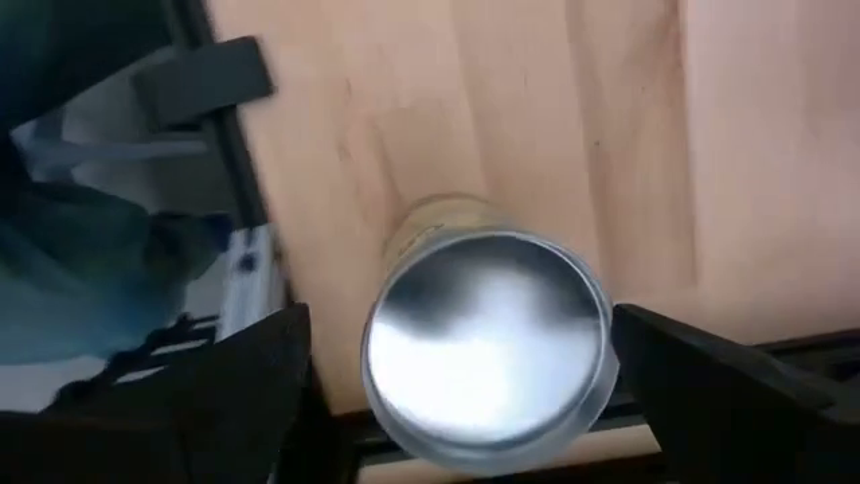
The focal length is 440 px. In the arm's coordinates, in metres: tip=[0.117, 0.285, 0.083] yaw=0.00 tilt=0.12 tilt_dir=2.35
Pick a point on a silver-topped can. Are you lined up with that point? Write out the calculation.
Silver-topped can: at (484, 343)
Going straight down, the gripper lands at: (470, 312)
Offset right in the picture ≈ 0.004 m
Offset up in the picture ≈ -0.009 m
Picture right, in the arm's axes = (cos(yaw), sin(yaw)) = (cos(0.00), sin(0.00)) = (1.000, 0.000)
Picture up, in the arm's axes = (-sin(yaw), cos(yaw)) = (0.000, 1.000)
Move = offset right × picture right + offset up × picture up = 0.004 × (1.000, 0.000) + (-0.009) × (0.000, 1.000) = (0.004, -0.009) m
Goal = tip + move = (0.117, 0.285) + (0.004, -0.009) = (0.121, 0.276) m
Distance to move = √(0.004² + (-0.009)²) = 0.010 m
Lined up (within 0.02 m)? 0.010 < 0.02, so yes
